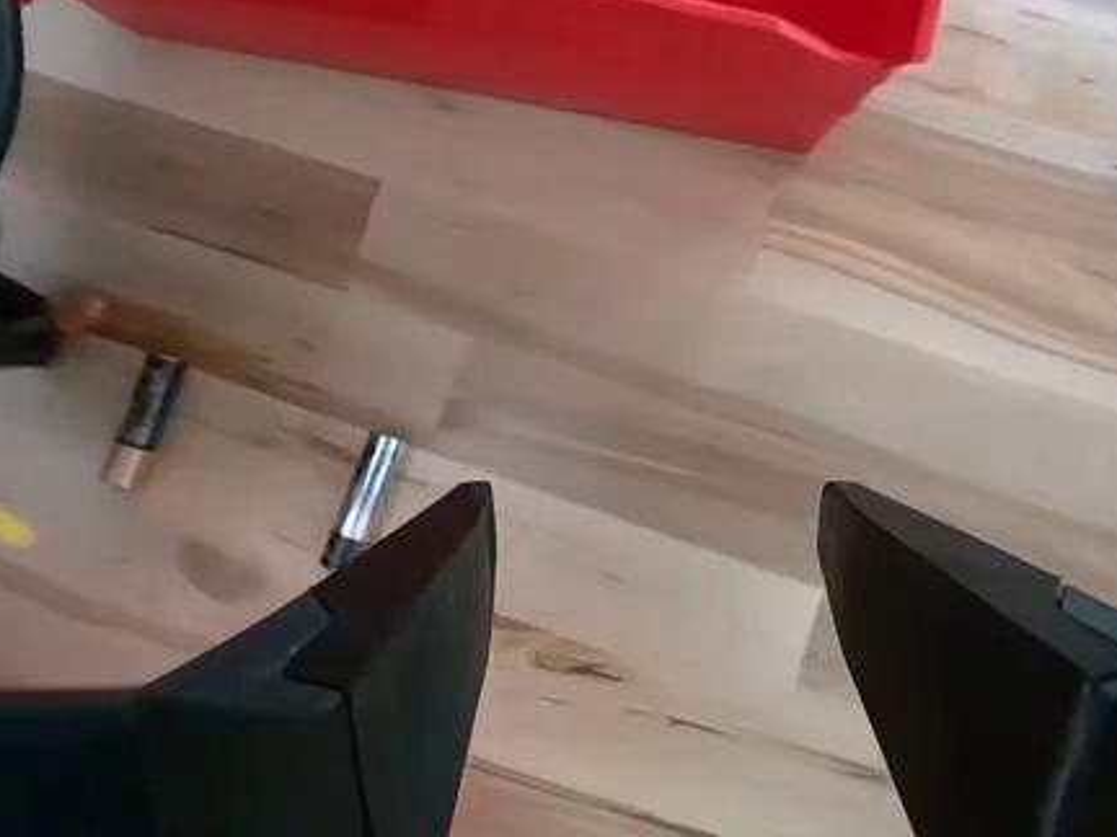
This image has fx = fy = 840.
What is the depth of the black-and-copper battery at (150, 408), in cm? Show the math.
True size ≈ 4.9 cm
Edge pixels: (122, 486), (170, 355)
Size in the image = √((170 - 122)² + (486 - 355)²) = 140 px
Depth = focal length × true size / size in the image = 840 × 4.9 / 140 = 29.4 cm
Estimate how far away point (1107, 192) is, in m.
0.287
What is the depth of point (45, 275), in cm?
31.4
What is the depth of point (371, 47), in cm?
27.8
